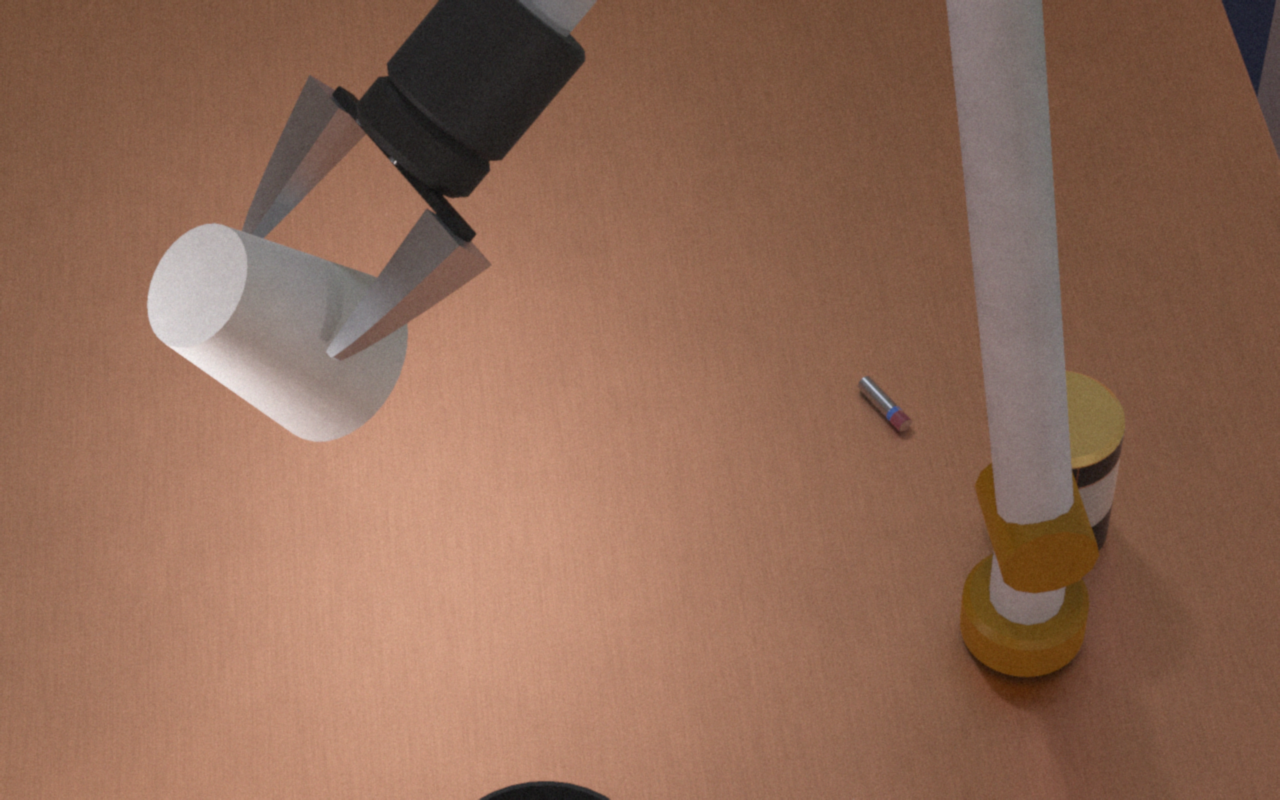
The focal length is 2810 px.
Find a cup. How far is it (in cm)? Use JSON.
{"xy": [273, 329], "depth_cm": 131.0}
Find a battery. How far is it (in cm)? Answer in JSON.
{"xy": [884, 403], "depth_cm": 177.8}
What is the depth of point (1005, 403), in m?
1.482
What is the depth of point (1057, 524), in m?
1.558
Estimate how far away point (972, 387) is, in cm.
179.7
